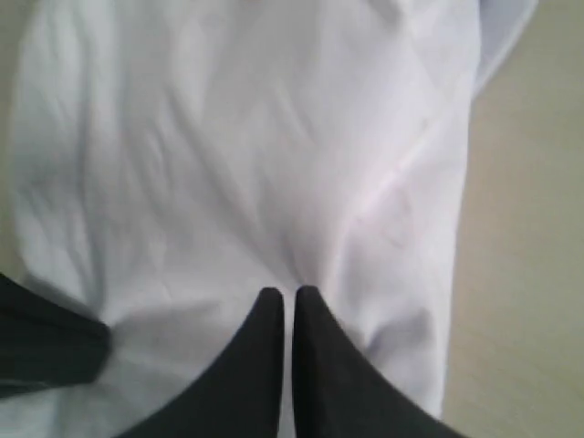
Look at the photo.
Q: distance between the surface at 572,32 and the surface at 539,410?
My estimate is 13.1 centimeters.
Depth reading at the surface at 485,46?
It's 17.4 centimeters away.
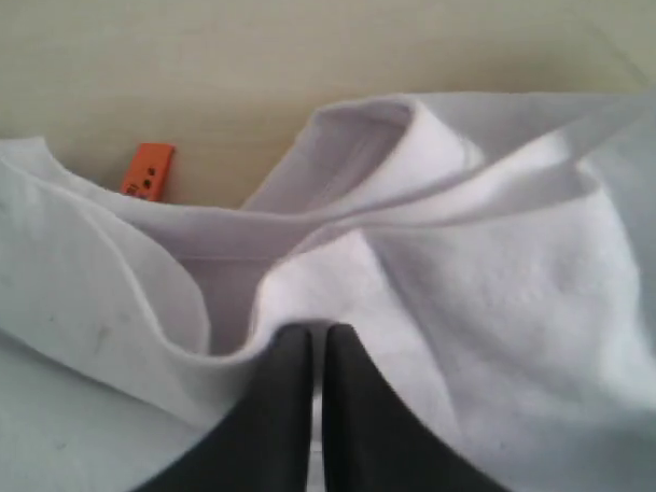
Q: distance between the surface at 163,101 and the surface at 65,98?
My estimate is 4.5 centimeters.
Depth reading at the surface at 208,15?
It's 18.2 centimeters away.
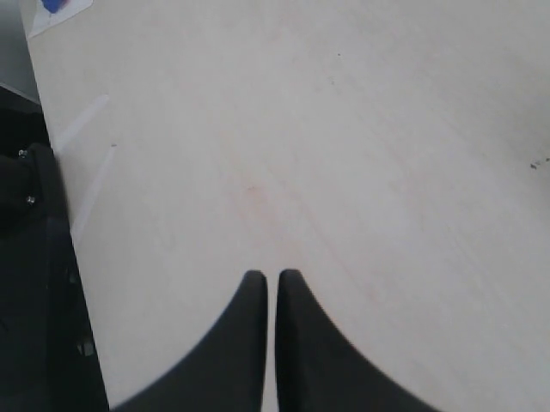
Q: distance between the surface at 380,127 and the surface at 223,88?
My estimate is 17.3 centimeters.
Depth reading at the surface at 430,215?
It's 28.8 centimeters away.
